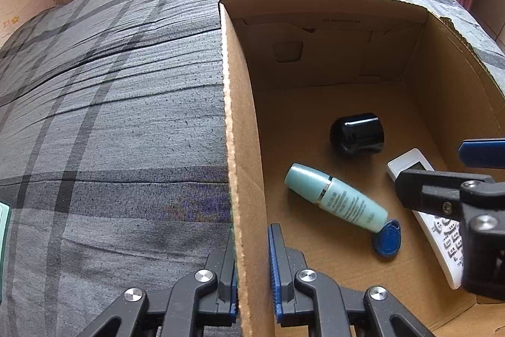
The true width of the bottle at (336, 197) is 2.5 cm.
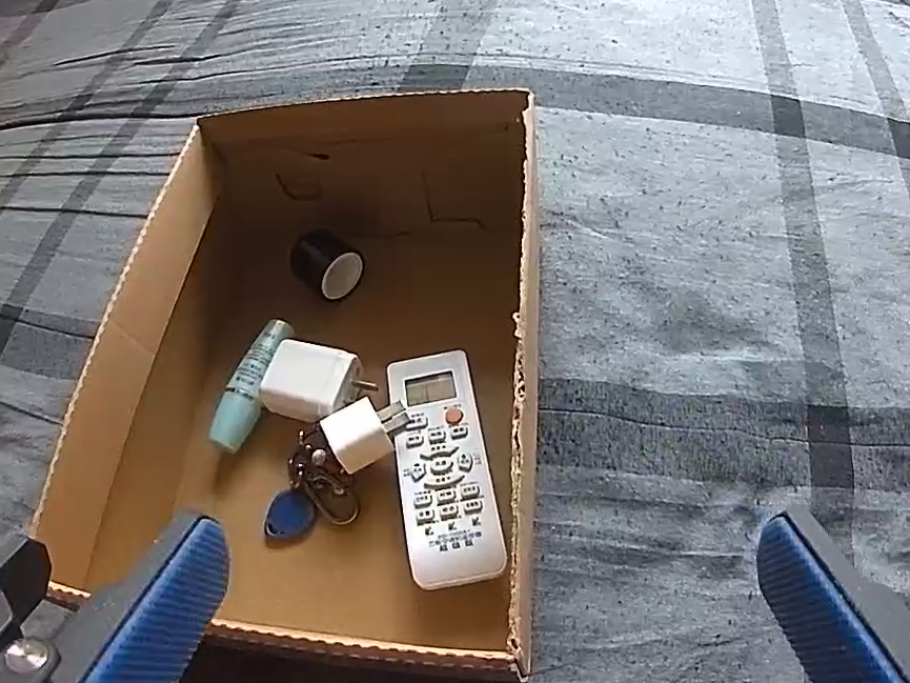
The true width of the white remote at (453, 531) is 4.6 cm.
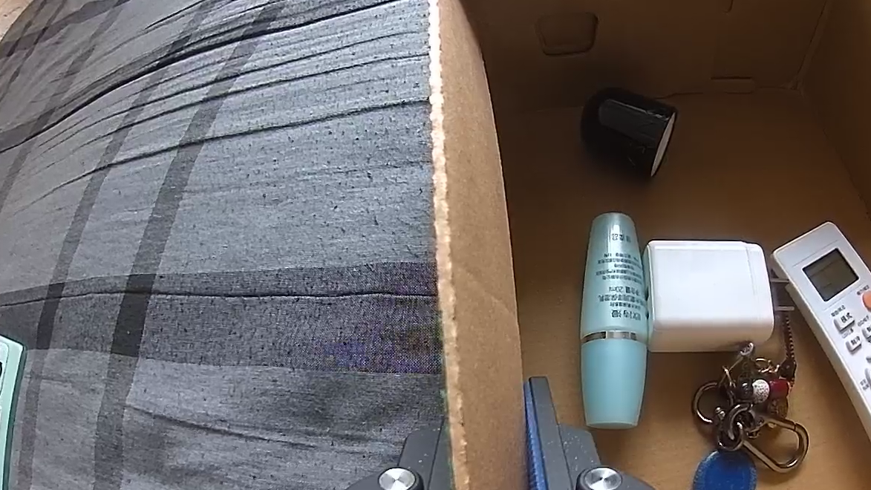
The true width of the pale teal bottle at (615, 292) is 2.5 cm.
